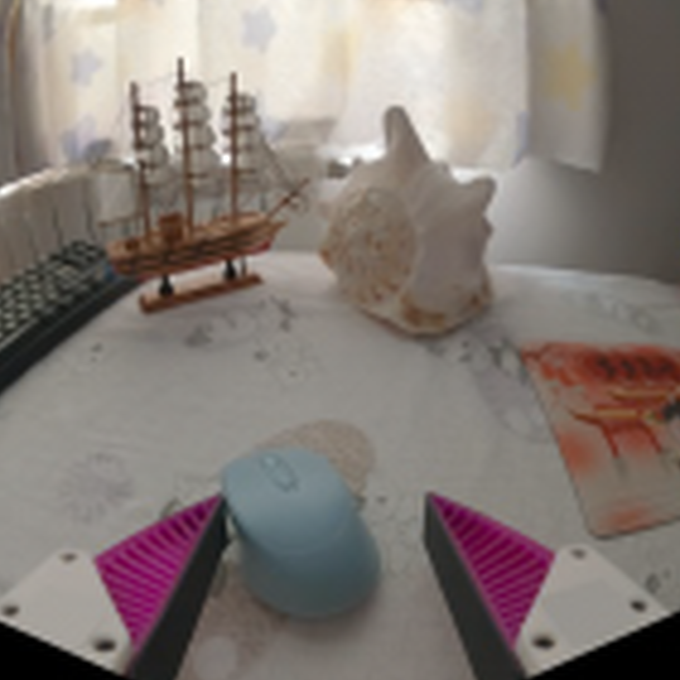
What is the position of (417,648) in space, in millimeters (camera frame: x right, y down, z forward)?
(35, 136, 147)

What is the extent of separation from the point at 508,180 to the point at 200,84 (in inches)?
21.39

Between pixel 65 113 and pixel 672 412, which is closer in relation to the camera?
pixel 672 412

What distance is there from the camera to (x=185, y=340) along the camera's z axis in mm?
347

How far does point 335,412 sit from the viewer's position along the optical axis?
280mm

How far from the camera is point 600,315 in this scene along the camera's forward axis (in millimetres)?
407

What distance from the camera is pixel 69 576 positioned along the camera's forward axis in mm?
78

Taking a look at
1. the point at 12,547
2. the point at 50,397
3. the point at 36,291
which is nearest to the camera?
the point at 12,547

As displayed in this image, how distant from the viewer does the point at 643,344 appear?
35.9 cm

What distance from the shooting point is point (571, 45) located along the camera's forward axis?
465mm

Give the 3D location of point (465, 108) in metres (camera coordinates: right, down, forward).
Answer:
(0.177, -0.323, 0.508)

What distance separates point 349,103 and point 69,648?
26.23 inches

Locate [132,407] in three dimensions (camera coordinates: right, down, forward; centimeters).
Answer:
(-14.6, 4.8, 27.1)

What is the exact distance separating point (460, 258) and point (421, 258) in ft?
0.110

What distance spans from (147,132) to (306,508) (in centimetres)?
31.4

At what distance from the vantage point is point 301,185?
0.429 meters

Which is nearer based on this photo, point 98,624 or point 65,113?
point 98,624

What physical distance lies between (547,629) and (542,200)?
74.2 centimetres

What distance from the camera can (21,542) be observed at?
163 millimetres

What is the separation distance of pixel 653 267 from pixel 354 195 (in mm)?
713

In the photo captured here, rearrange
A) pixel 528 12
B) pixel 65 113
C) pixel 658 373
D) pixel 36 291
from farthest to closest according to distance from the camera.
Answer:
pixel 65 113 → pixel 528 12 → pixel 36 291 → pixel 658 373

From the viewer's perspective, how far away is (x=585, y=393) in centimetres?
29.8

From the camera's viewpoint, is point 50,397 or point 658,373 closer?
point 50,397
